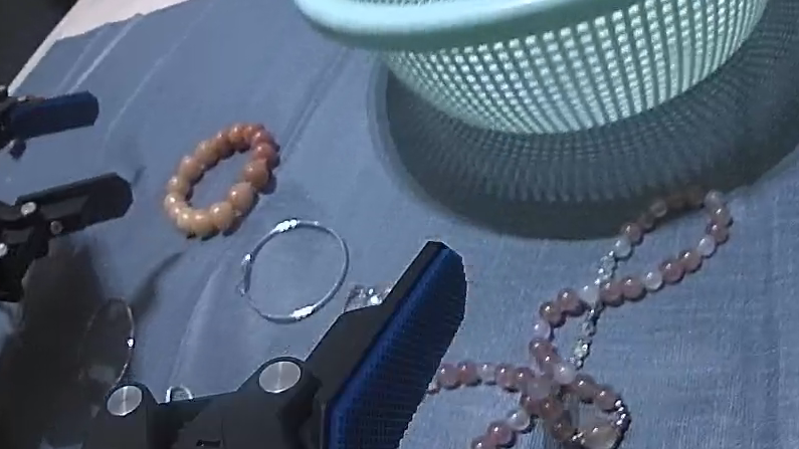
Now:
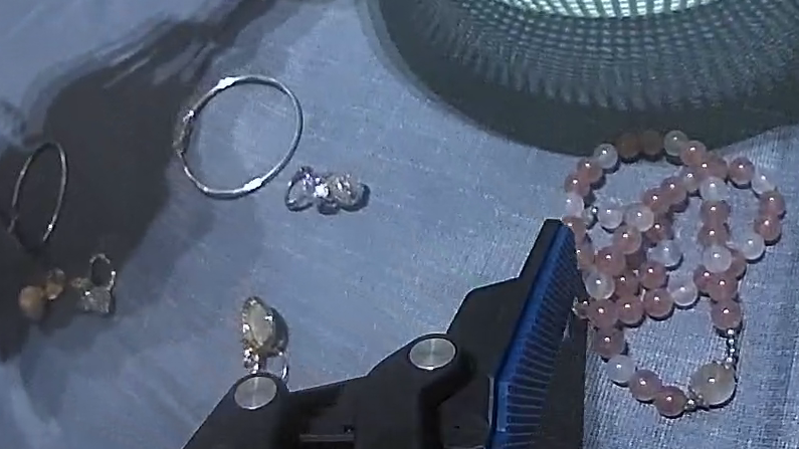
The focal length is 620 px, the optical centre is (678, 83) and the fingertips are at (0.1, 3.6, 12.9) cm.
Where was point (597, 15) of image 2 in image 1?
[578, 128]
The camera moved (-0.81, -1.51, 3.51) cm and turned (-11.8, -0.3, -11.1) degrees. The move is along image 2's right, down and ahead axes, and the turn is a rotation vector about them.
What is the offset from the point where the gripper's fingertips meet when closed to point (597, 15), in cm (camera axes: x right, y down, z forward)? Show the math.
Match in image 1: (578, 128)
Lens distortion: small
Without the rotation = (578, 128) rotated by (11.8, 0.3, 11.1) degrees = (586, -20)
Shift in y = -20 - 15 = -35 px
Pixels from centre = -20 - 83 = -103 px
Depth = (focal length * move down - pixels from centre * move ahead) / shift = (620 * (-1.51) - (-103) * 3.51) / (-35) = (-936.2 - (-361.53)) / (-35) = -574.67 / (-35) = 16.4 cm
Right of the camera = (x - centre x) * depth / focal length = (597 - 678) * 16.4 / 620 = -2.1 cm
Down from the camera = (y - centre y) * depth / focal length = (15 - 83) * 16.4 / 620 = -1.8 cm
From the fingertips = (right, down, depth) - fingertips = (-2.1, -1.8, 16.4) - (0.1, 3.6, 12.9) = (-2.2, -5.4, 3.5) cm
Is that point where the fingertips would close? no
